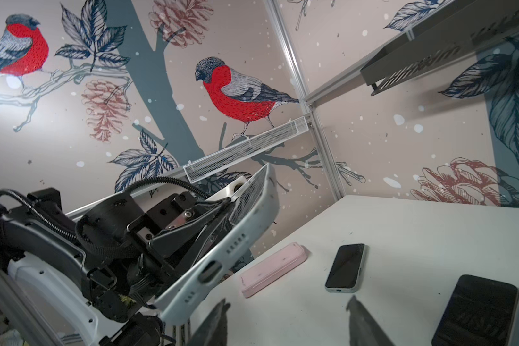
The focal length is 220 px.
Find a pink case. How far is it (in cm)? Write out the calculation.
Position in the image: (258, 277)
Endpoints: (241, 287), (303, 247)
Apparent size = √((303 − 241)² + (287 − 247)²) = 74 px
Real size ≈ 19.8 cm
Distance = focal length × real size / apparent size = 220 × 19.8 / 74 = 58.9 cm
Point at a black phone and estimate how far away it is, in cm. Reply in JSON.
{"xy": [472, 333], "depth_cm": 29.4}
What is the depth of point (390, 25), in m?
0.553
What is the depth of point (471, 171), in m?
0.535
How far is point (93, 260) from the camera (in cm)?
28.3
